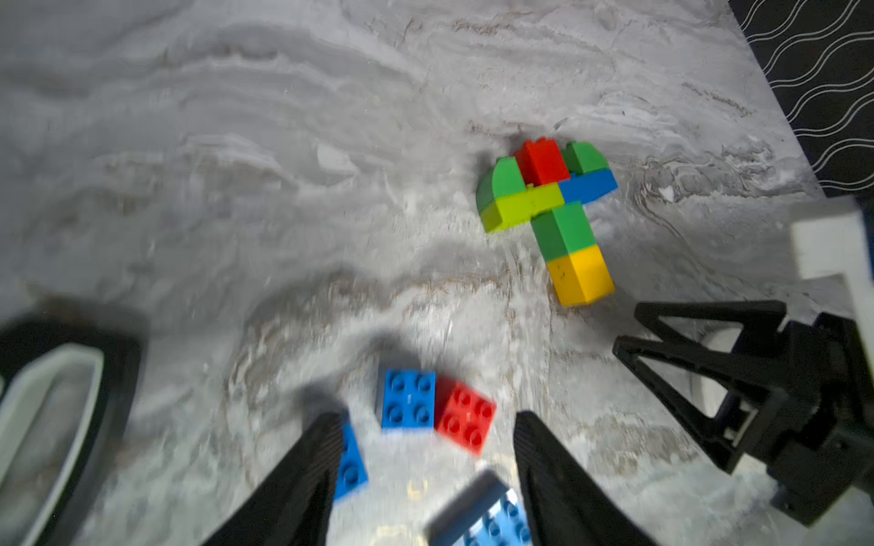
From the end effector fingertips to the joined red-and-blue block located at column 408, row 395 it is 0.09 m.
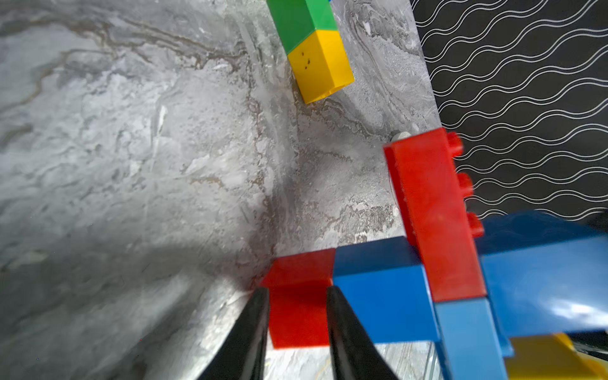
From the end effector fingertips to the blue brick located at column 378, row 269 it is 0.04 m.
